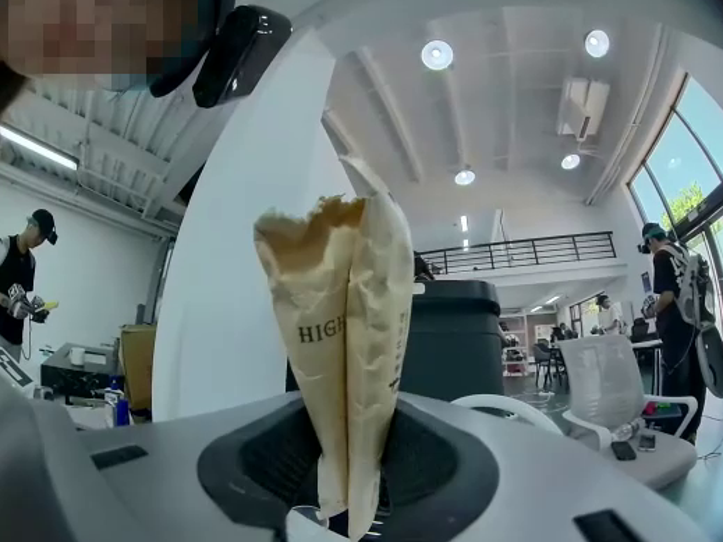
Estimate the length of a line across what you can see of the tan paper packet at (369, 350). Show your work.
Actual span ~ 1.9 cm
Endpoints: (347, 351), (404, 350)
Apparent span = sqrt((404 - 347)**2 + (351 - 350)**2) = 57 px
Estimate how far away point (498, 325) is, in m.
0.446
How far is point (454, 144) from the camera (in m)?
3.998
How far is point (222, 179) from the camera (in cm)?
36.2
